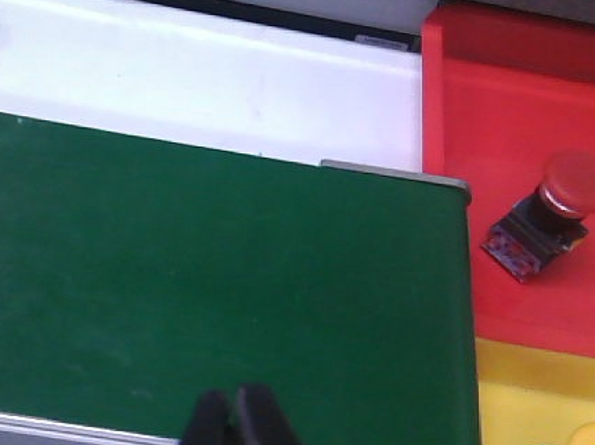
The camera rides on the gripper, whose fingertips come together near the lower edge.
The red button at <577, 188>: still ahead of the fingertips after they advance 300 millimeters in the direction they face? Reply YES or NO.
NO

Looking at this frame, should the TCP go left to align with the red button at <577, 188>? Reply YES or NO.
NO

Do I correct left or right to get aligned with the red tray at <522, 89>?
Right

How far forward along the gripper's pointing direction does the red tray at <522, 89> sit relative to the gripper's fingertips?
40.1 centimeters

